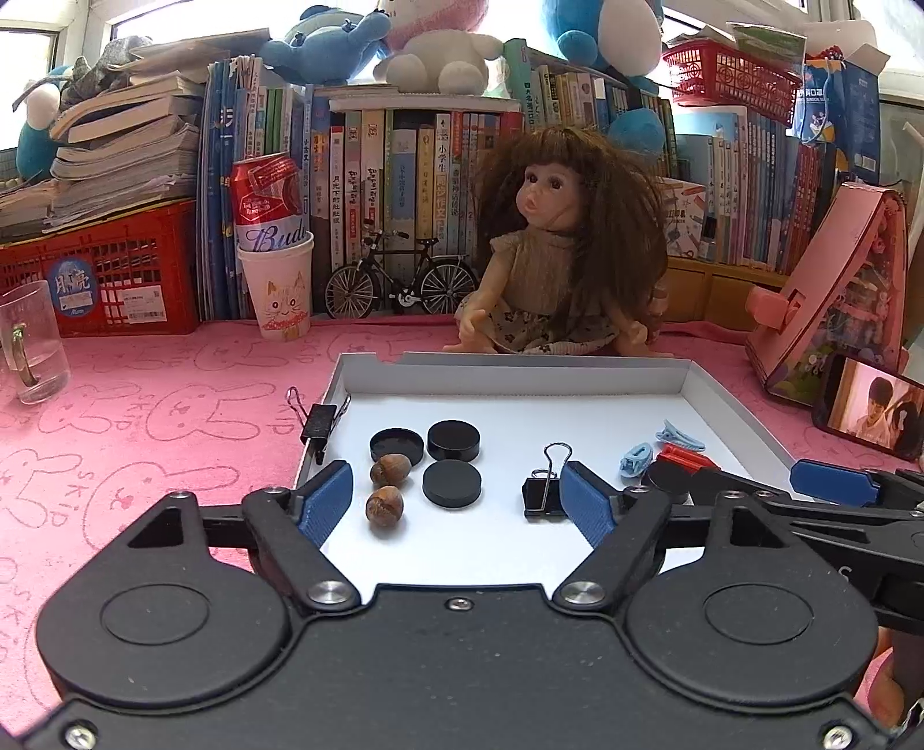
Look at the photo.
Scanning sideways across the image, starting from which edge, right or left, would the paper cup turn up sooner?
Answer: left
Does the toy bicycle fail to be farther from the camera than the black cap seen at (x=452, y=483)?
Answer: no
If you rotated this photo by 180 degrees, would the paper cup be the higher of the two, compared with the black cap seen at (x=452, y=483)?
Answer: no
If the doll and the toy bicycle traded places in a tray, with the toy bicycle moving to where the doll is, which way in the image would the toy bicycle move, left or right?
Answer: right
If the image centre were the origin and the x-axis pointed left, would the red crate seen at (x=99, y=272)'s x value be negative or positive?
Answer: positive
